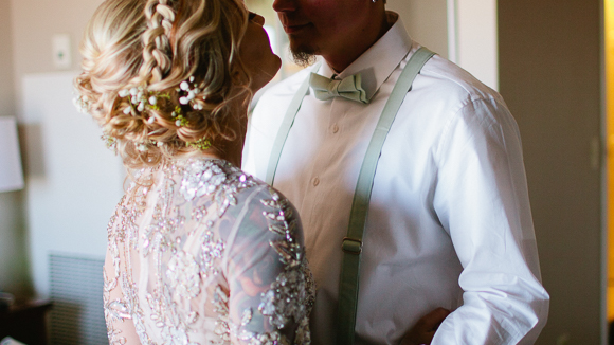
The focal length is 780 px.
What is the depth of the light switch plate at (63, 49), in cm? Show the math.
Endpoints: (60, 33), (63, 69)
Actual span ≈ 18.1 cm
Span in the image = √((63 − 60)² + (69 − 33)²) = 36 px
Distance from the camera = focal length × actual span / span in the image = 780 × 18.1 / 36 = 392.2 cm
